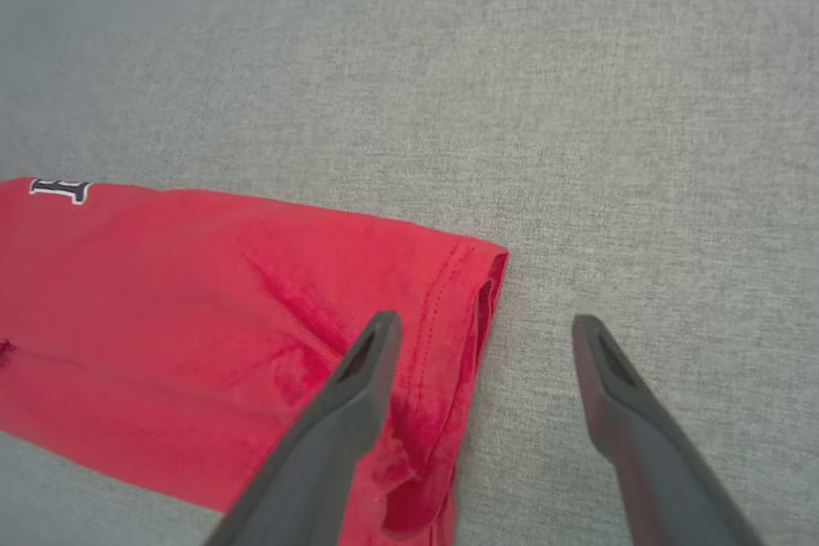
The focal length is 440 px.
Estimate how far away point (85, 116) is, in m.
0.256
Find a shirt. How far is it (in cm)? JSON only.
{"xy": [169, 322], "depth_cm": 17.9}
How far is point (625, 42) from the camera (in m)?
0.168
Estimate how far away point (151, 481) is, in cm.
19.7
